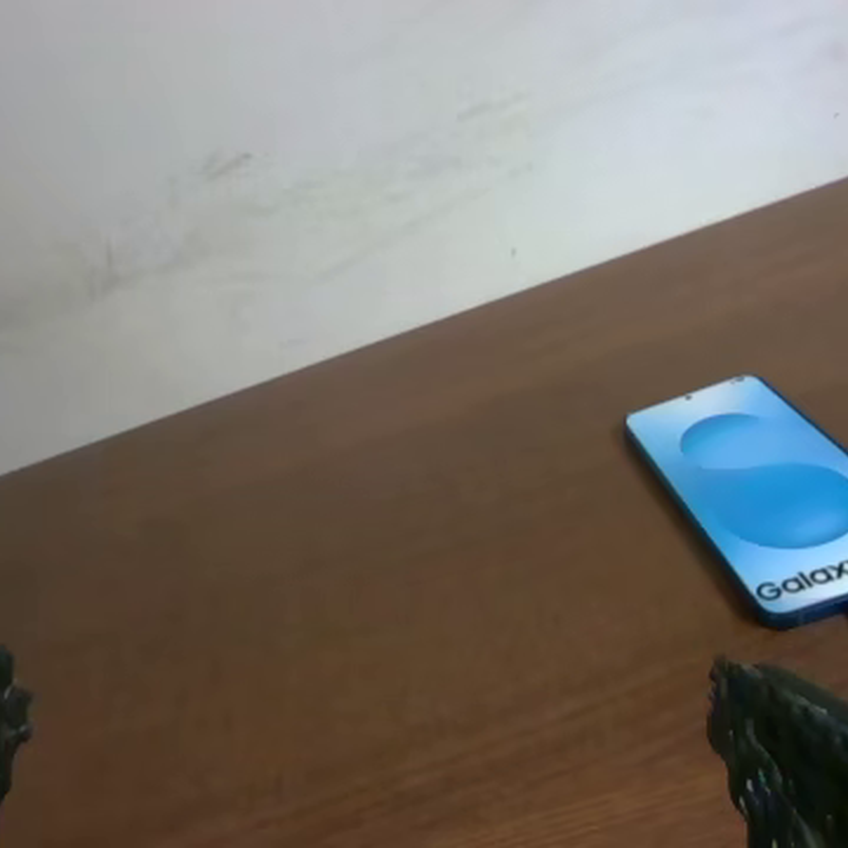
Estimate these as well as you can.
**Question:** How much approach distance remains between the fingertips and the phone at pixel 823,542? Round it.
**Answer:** approximately 18 cm

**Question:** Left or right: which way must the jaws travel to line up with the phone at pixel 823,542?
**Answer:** right

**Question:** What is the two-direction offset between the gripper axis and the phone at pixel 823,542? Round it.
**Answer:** 17 cm right and 10 cm down

